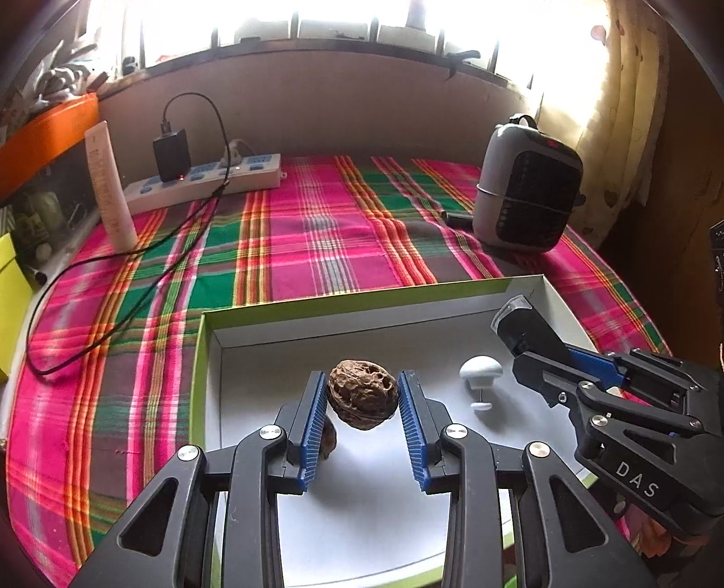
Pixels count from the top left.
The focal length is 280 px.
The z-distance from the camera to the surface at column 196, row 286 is 193 millimetres.
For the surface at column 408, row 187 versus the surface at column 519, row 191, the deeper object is the surface at column 408, row 187.
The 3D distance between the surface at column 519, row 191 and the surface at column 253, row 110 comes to 421 millimetres.
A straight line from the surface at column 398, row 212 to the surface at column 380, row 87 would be 299 millimetres long.
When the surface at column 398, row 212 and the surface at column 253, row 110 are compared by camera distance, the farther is the surface at column 253, row 110.
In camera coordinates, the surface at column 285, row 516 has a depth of 100 millimetres.
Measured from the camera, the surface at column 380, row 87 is 380 millimetres away.
